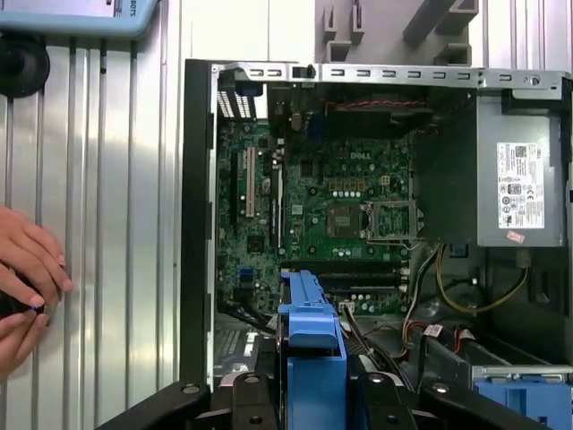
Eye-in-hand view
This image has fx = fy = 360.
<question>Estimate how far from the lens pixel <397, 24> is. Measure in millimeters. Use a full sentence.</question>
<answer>The scene depth at pixel <397, 24> is 475 millimeters.</answer>
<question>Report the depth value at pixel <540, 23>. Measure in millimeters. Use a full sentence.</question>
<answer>Pixel <540, 23> sits 490 millimeters from the camera.</answer>
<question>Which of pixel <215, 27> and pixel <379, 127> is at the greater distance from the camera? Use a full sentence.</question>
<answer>Of the pair pixel <215, 27> and pixel <379, 127>, the one farther out is pixel <215, 27>.</answer>
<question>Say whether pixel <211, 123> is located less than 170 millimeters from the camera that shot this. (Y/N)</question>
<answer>N</answer>
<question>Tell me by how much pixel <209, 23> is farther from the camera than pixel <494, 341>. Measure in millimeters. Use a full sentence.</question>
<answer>Taking pixel <494, 341> as the reference, pixel <209, 23> is farther away by 82 millimeters.</answer>
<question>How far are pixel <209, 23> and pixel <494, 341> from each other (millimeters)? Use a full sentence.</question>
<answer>The segment joining pixel <209, 23> and pixel <494, 341> has a length of 529 millimeters.</answer>
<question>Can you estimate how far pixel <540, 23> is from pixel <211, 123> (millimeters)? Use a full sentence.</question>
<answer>Pixel <211, 123> and pixel <540, 23> are 497 millimeters apart.</answer>
